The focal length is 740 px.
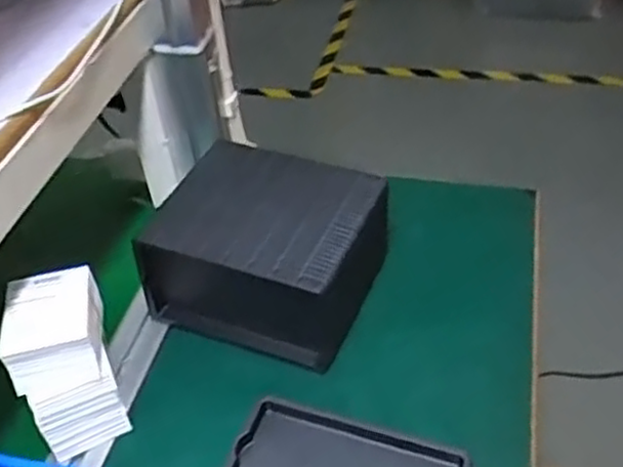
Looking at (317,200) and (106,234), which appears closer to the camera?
(317,200)

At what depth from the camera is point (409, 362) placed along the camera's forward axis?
0.597m

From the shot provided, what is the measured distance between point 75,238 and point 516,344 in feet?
1.416

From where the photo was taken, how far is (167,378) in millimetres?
577

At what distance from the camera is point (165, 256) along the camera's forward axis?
1.898 ft

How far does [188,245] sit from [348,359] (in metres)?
0.156

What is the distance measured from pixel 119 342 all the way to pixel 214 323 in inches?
3.16

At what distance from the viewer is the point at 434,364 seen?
59.9cm

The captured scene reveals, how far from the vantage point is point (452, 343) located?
0.613 m

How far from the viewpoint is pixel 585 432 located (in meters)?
1.698

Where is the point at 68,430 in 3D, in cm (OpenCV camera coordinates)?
(-17.0, 13.8, 51.1)

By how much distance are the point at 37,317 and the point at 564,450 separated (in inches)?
61.49

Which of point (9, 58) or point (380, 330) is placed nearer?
point (9, 58)

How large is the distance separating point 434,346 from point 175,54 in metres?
0.325

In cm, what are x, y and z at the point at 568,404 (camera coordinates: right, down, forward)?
(58.5, 38.9, 170.4)

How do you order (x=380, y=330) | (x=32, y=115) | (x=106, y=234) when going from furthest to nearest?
(x=106, y=234) → (x=380, y=330) → (x=32, y=115)

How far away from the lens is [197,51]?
61.4 centimetres

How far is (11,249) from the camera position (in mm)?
712

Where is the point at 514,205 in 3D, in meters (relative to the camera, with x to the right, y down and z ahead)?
(0.189, -0.026, 0.695)

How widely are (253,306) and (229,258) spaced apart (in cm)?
7.6

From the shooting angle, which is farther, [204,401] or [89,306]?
[204,401]

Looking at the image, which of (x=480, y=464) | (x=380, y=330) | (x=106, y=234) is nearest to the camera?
(x=480, y=464)

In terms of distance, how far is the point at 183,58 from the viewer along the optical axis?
2.061 feet
